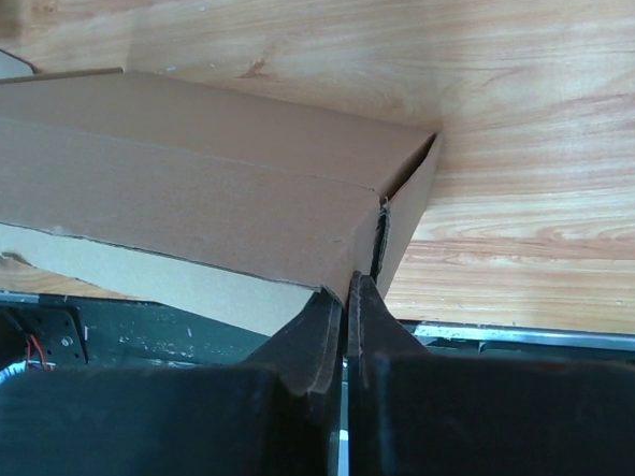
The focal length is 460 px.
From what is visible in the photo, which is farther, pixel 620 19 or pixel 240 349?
pixel 240 349

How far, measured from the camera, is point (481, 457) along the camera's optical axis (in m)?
0.029

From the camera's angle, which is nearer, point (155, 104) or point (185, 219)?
point (185, 219)

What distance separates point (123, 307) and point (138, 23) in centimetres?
27.1

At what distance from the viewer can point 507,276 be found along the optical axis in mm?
333

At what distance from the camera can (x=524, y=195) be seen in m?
0.309

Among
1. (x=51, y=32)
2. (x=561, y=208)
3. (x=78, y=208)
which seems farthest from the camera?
(x=51, y=32)

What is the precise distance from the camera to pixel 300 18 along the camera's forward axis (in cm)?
32.2

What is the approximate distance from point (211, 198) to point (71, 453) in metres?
0.137

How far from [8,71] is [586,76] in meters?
0.471

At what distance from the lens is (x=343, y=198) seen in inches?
6.52

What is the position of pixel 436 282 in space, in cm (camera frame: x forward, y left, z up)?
(35.4, -9.3, -3.4)

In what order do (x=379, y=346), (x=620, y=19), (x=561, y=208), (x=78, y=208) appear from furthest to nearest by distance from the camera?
1. (x=561, y=208)
2. (x=620, y=19)
3. (x=78, y=208)
4. (x=379, y=346)

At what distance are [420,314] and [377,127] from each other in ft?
0.518

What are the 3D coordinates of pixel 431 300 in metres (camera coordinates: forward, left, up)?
(0.361, -0.091, -0.049)

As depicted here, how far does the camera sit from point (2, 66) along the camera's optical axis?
425 millimetres

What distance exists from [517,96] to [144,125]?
0.226 metres

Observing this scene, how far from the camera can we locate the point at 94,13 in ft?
1.240

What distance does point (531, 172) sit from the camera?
0.992 feet

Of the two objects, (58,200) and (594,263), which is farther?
(594,263)

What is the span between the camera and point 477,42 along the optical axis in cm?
28.8

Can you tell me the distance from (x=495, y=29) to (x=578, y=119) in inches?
3.07

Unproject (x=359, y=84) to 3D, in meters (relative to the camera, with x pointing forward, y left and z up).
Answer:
(0.324, -0.030, 0.109)
